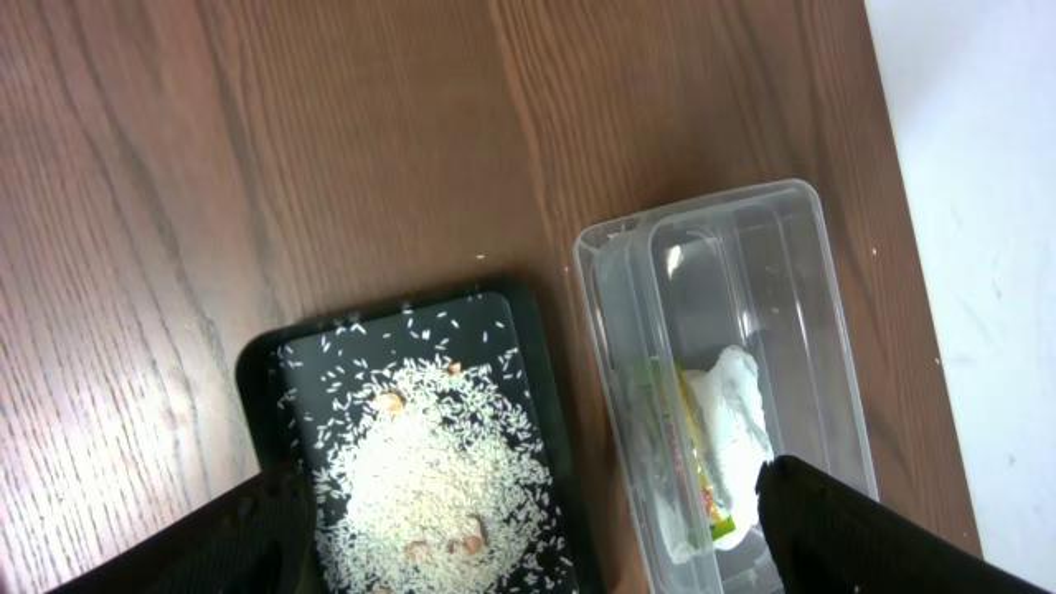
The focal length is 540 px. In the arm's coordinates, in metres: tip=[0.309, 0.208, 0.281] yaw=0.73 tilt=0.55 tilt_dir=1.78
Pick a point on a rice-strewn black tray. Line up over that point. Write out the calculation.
Rice-strewn black tray: pixel (306, 365)
Going straight down, the gripper lands at: (407, 352)
Error right in the picture ~ -0.066 m
Error up in the picture ~ -0.008 m
Picture right, in the arm's axes = (cos(yaw), sin(yaw)) = (cos(0.73), sin(0.73)) = (0.745, 0.667)
Picture up, in the arm's axes = (-sin(yaw), cos(yaw)) = (-0.667, 0.745)
Move = error right * picture right + error up * picture up = -0.066 * (0.745, 0.667) + (-0.008) * (-0.667, 0.745) = (-0.044, -0.050) m
Target = tip + move = (0.309, 0.208) + (-0.044, -0.050) = (0.265, 0.158) m
Distance to move = sqrt((-0.044)**2 + (-0.050)**2) = 0.067 m
Lined up already (within 0.02 m)? 0.067 >= 0.02, so no
